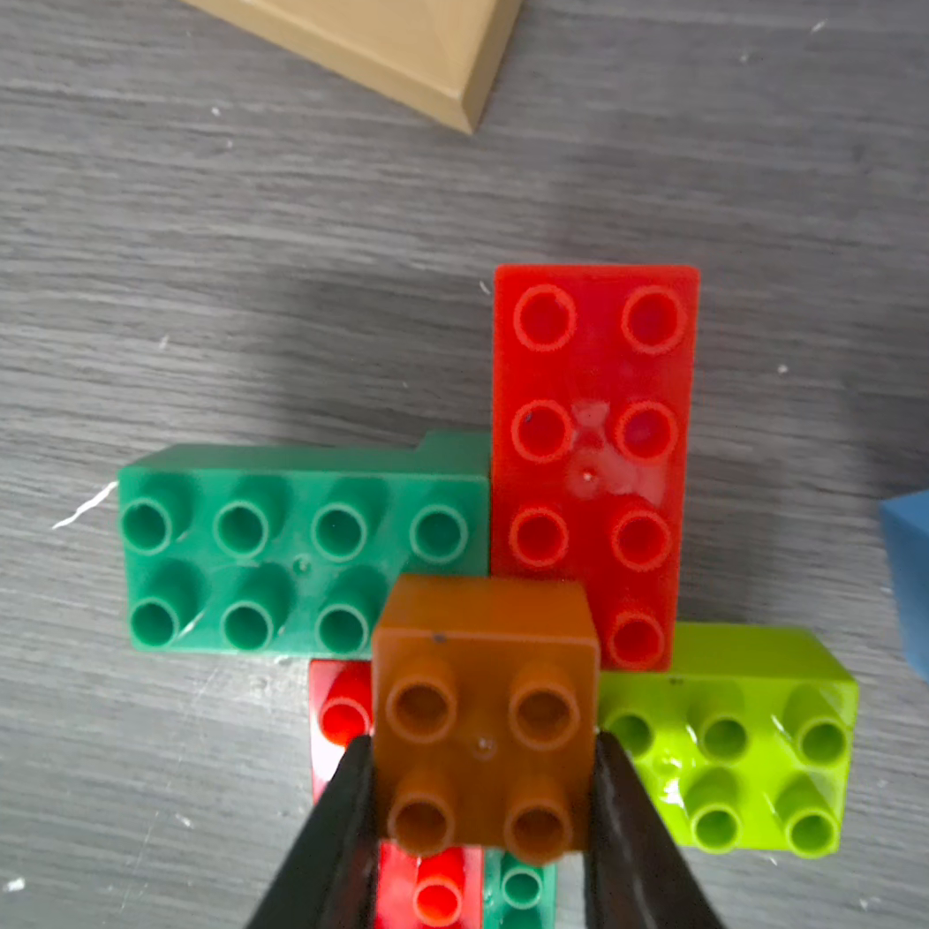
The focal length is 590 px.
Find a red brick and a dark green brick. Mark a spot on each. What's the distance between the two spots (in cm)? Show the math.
Red brick: at (592, 441), depth ≈ 9.3 cm
Dark green brick: at (295, 551), depth ≈ 10.1 cm
Gap across the image ≈ 5.2 cm
Depth gap = 10.1 − 9.3 = 0.8 cm
Total distance = √(gap across the image² + depth gap²) = √(5.2² + 0.8²) = 5.3 cm
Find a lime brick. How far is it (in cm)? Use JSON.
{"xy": [736, 741], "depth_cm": 10.4}
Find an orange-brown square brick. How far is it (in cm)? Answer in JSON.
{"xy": [482, 713], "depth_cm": 8.1}
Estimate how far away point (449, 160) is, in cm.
12.8
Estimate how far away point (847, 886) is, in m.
0.146
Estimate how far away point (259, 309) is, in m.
0.139
